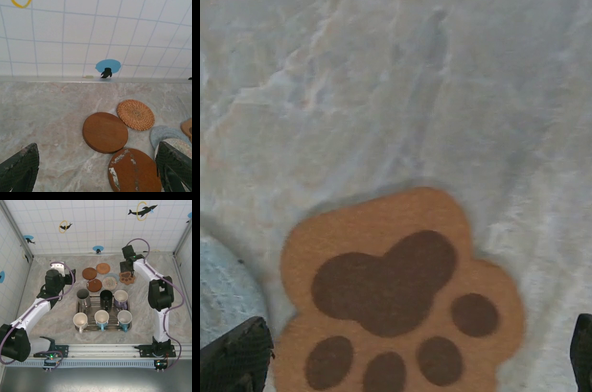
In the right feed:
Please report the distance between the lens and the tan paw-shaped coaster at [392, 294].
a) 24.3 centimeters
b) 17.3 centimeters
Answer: b
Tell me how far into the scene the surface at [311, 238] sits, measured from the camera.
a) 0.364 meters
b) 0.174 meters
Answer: b
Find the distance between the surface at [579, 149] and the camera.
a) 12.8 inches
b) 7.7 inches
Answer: b
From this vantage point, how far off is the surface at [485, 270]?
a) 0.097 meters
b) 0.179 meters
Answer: b
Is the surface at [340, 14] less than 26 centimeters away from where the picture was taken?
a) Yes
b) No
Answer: a
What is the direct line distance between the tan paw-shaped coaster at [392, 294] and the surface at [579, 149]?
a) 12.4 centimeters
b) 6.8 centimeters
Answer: a
